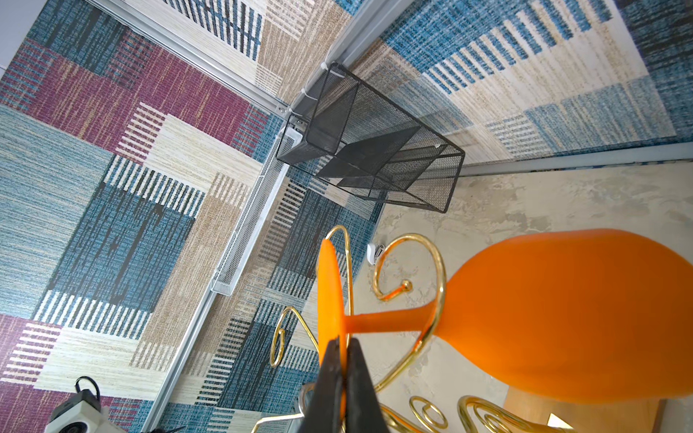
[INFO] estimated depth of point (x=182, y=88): 634 mm
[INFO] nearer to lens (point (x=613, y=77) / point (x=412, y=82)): point (x=613, y=77)
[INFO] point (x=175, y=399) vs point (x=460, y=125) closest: point (x=460, y=125)
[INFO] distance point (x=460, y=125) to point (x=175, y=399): 978 mm
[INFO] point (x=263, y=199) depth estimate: 697 mm
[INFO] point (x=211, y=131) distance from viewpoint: 672 mm
